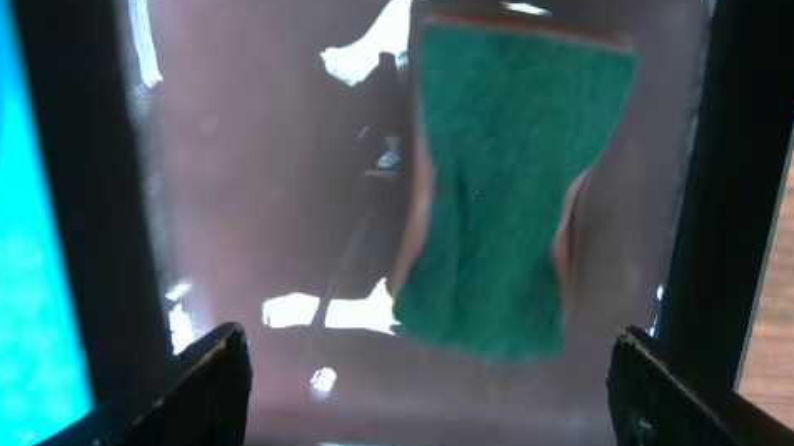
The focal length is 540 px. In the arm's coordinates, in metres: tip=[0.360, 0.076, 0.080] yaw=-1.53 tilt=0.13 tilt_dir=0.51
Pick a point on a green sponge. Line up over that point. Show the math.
Green sponge: pixel (522, 84)
Spot straight below the gripper: (438, 232)
Offset right in the picture ≈ 0.020 m
Offset up in the picture ≈ 0.038 m
Picture right, in the arm's axes = (cos(yaw), sin(yaw)) = (cos(-1.53), sin(-1.53)) = (0.041, -0.999)
Picture up, in the arm's axes = (-sin(yaw), cos(yaw)) = (0.999, 0.041)
Move = offset right × picture right + offset up × picture up = 0.020 × (0.041, -0.999) + 0.038 × (0.999, 0.041) = (0.039, -0.018) m
Target = tip + move = (0.360, 0.076) + (0.039, -0.018) = (0.399, 0.058) m
Distance to move = √(0.039² + (-0.018)²) = 0.043 m
Lined up to begin with (within 0.02 m)? 0.043 ≥ 0.02, so no
